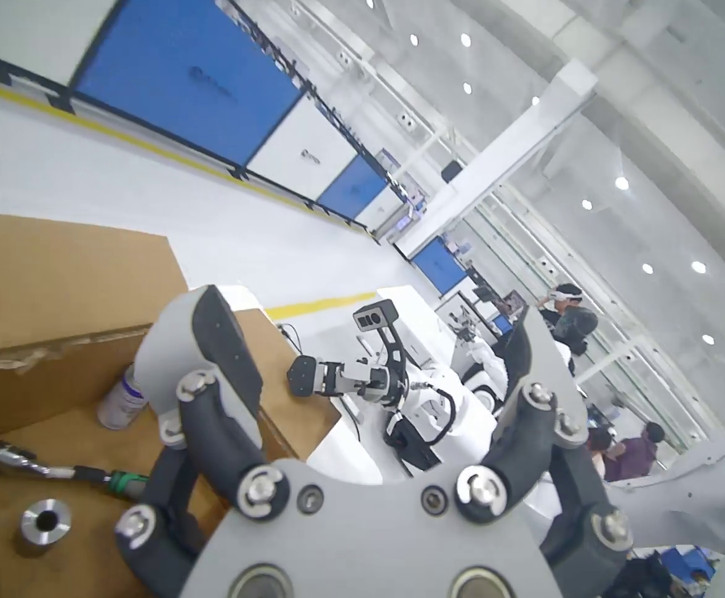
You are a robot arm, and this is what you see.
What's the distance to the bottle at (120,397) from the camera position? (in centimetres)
Maybe 33.8 centimetres.
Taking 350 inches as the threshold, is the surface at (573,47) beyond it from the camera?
No
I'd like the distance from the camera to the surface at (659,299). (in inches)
Close to 209.5 inches.
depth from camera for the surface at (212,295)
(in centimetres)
9.5 centimetres.
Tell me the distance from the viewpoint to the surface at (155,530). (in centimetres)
Maybe 6.4 centimetres.
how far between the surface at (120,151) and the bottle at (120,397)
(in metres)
Somewhere around 2.233 metres.
